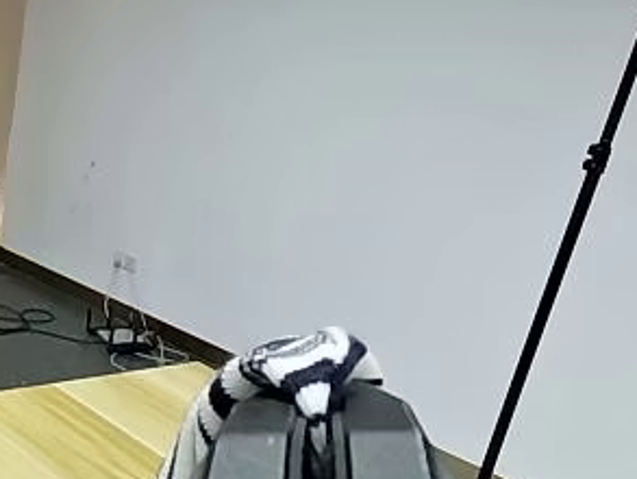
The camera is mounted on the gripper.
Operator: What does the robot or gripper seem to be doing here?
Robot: It seems to be holding up a black-and-white striped knit item, perhaps to move or fold it.
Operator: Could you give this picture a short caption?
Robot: Gripper with striped knitwear beside a wooden table
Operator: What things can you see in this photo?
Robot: Striped knit fabric, gripper, wooden tabletop, black pole, wall, outlets, router-like device, cables
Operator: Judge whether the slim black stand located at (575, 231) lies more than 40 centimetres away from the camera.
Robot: Yes
